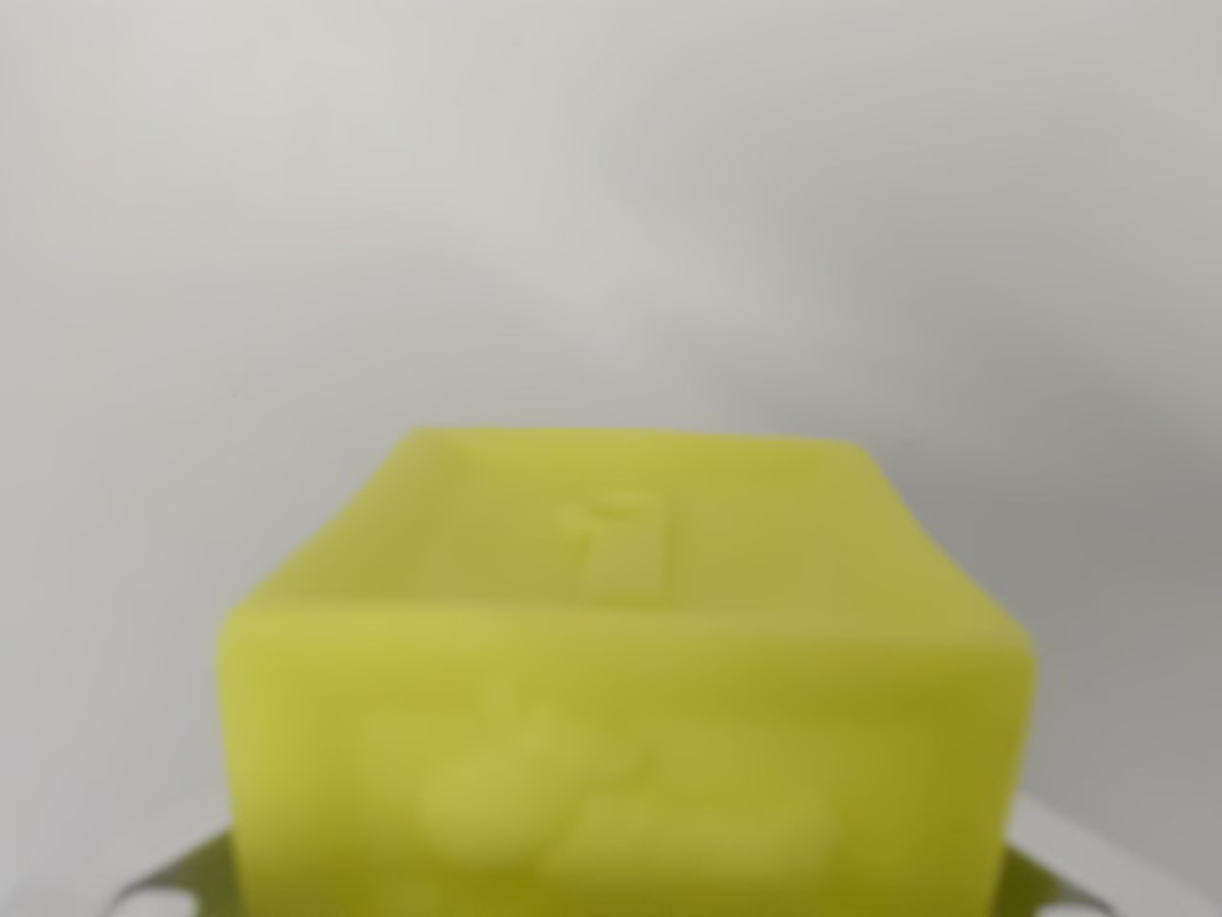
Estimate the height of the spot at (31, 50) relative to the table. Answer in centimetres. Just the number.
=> 0.0
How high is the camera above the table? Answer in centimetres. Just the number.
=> 23.2
